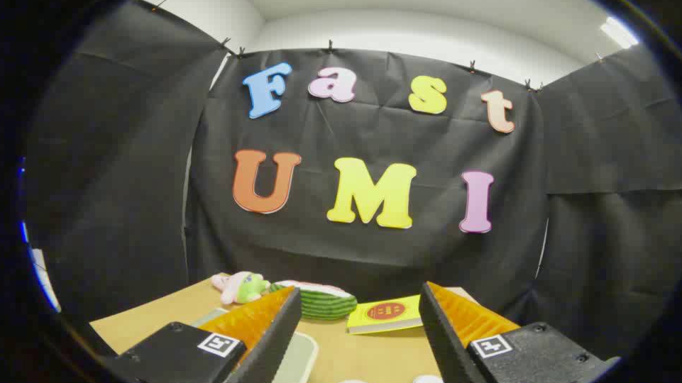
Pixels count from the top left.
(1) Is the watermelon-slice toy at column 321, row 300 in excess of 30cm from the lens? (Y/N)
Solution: Y
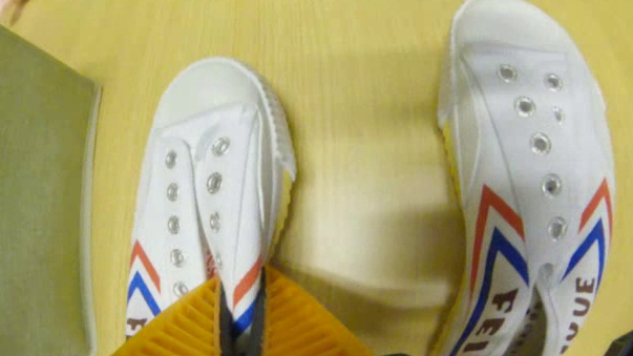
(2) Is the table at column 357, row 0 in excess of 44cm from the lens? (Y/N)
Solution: N
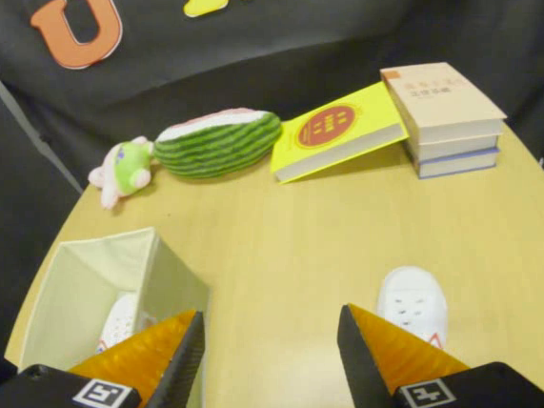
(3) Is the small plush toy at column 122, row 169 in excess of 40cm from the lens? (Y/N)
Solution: Y
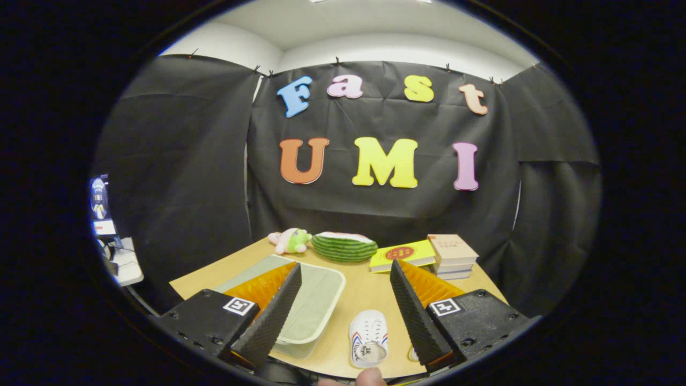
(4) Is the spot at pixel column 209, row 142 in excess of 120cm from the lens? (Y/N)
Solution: N
